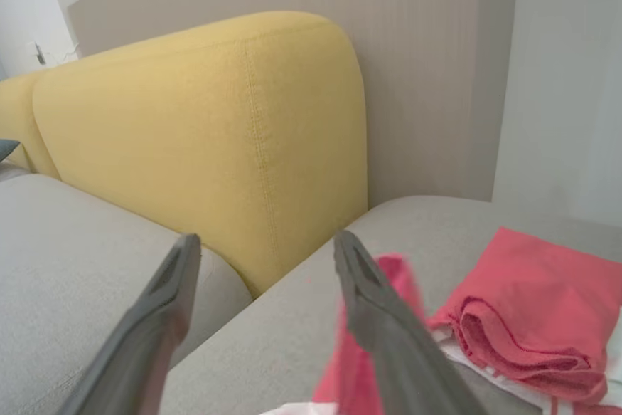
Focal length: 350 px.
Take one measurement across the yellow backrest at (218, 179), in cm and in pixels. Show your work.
Actual size: about 45.4 cm
Endpoints: (181, 32), (246, 286)
Size in pixels = sqrt((246 - 181)^2 + (286 - 32)^2) = 262 px
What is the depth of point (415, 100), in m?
0.61
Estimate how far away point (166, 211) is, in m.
0.73
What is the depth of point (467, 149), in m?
0.59
